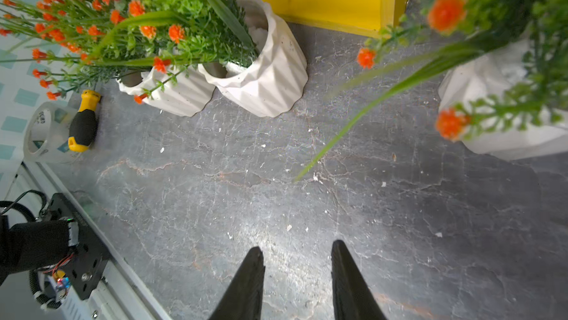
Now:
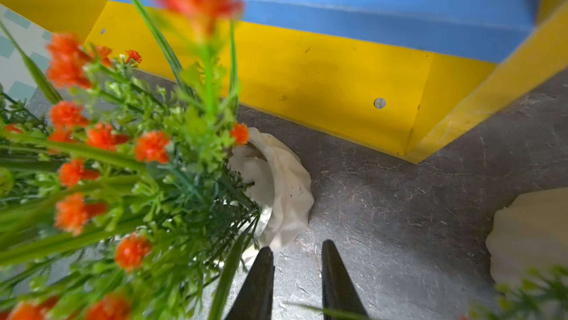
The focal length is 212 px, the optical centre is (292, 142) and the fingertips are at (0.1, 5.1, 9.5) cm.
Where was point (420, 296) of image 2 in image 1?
[382, 135]
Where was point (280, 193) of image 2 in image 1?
[272, 33]
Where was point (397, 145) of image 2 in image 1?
[376, 23]
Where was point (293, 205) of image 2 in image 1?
[284, 51]
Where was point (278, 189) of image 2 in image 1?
[270, 28]
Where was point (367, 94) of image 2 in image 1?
out of view
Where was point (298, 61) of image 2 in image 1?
out of view
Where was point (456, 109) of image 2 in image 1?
out of view
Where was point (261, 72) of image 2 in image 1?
out of view
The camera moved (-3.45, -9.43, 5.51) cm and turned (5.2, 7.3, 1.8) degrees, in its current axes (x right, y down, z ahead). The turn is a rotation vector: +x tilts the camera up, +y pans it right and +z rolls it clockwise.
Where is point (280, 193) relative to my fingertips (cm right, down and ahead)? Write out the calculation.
Match in image 1: (272, 33)
Lens distortion: small, but non-square pixels can throw off triangulation
Estimated depth ≈ 12.2 cm
Right of the camera ≈ -0.7 cm
Down from the camera ≈ 2.7 cm
Offset = (right, down, depth) − fingertips = (-0.7, 2.7, 12.2) − (0.1, 5.1, 9.5) = (-0.8, -2.4, 2.7) cm
If I closed now, would that point be between the fingertips? no
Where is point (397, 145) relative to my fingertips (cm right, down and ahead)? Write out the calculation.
Match in image 1: (376, 23)
Lens distortion: small, but non-square pixels can throw off triangulation
Estimated depth ≈ 17.7 cm
Right of the camera = (x − centre x) × depth ÷ focal length = (397 − 292) × 17.7 ÷ 212 = 8.8 cm
Down from the camera = (y − centre y) × depth ÷ focal length = (145 − 142) × 17.7 ÷ 212 = 0.3 cm
Offset = (right, down, depth) − fingertips = (8.8, 0.3, 17.7) − (0.1, 5.1, 9.5) = (8.7, -4.8, 8.2) cm
If I closed now, would that point be between the fingertips? no
